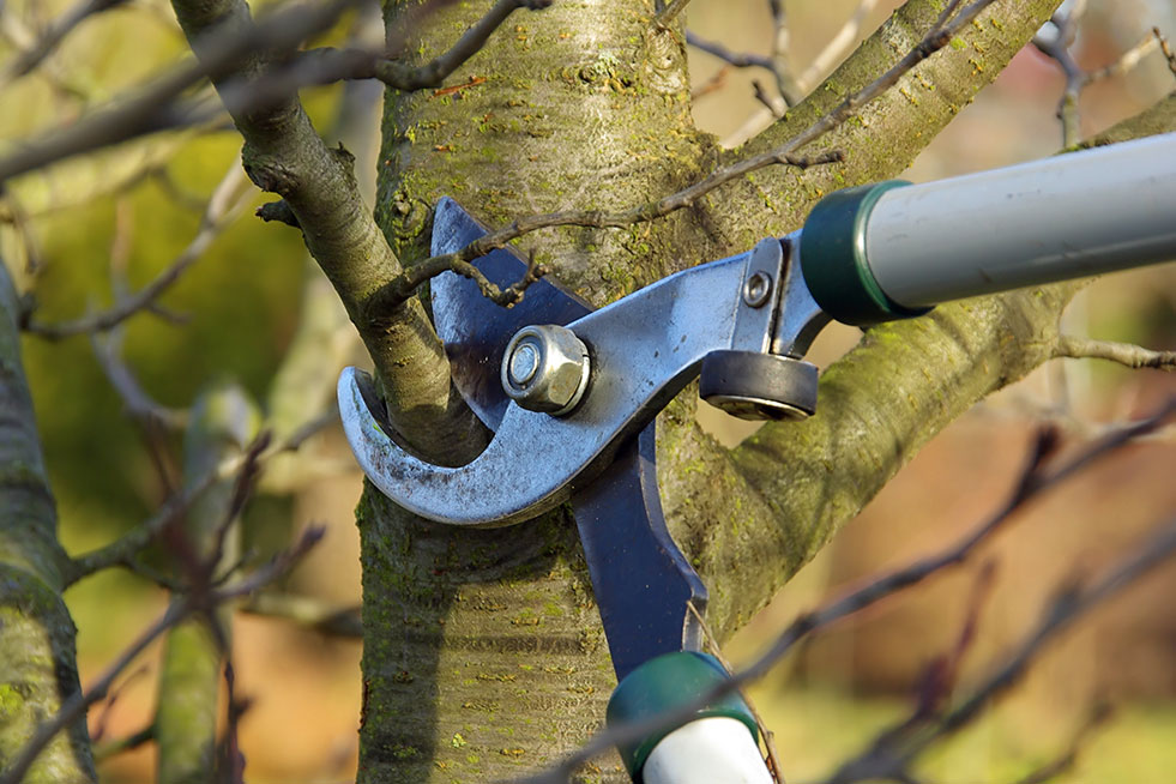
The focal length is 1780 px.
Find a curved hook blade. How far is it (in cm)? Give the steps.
Location: (583, 436)
Edge pixels: (396, 501), (737, 303)
Size in the image = √((737 − 396)² + (501 − 303)²) = 394 px
Physical size ≈ 8.0 cm
Distance = focal length × physical size ÷ size in the image = 1780 × 8.0 ÷ 394 = 36.1 cm
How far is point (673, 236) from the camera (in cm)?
40.3
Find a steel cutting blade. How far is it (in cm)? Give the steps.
Location: (482, 317)
Edge pixels: (456, 201), (496, 429)
Size in the image = √((496 − 456)² + (429 − 201)²) = 231 px
Physical size ≈ 5.1 cm
Distance = focal length × physical size ÷ size in the image = 1780 × 5.1 ÷ 231 = 39.3 cm
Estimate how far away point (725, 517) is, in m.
0.405
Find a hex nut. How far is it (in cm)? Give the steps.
Location: (546, 369)
Edge pixels: (530, 326), (561, 415)
Size in the image = √((561 − 530)² + (415 − 326)²) = 94 px
Physical size ≈ 1.9 cm
Distance = focal length × physical size ÷ size in the image = 1780 × 1.9 ÷ 94 = 36.0 cm
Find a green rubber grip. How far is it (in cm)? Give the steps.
Location: (848, 258)
Edge pixels: (836, 191), (858, 325)
Size in the image = √((858 − 836)² + (325 − 191)²) = 136 px
Physical size ≈ 2.4 cm
Distance = focal length × physical size ÷ size in the image = 1780 × 2.4 ÷ 136 = 31.4 cm
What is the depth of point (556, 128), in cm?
40.6
